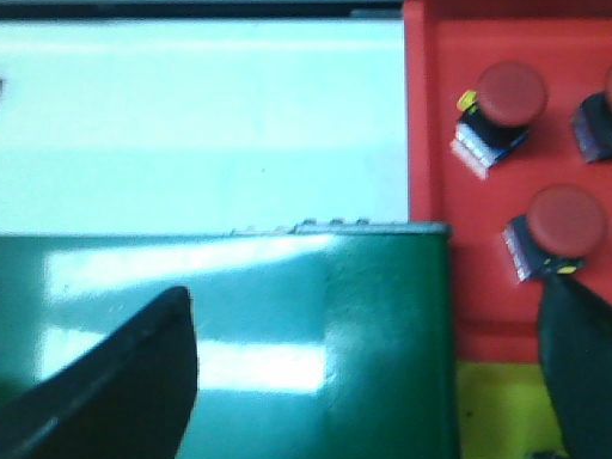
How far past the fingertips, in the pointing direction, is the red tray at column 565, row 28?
12.7 in
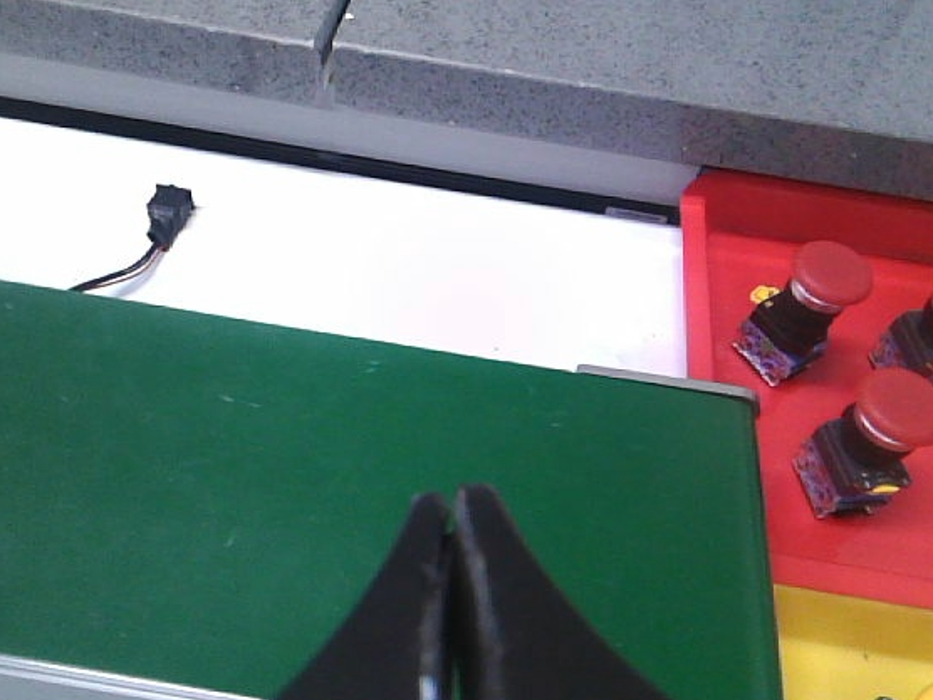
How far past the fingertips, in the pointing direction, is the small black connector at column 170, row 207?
14.6 in
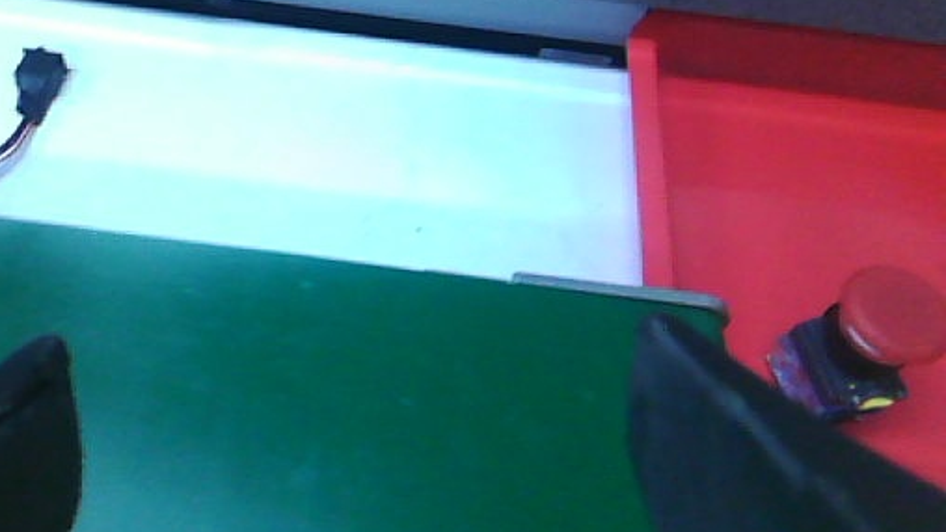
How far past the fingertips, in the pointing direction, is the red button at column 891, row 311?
7.4 in
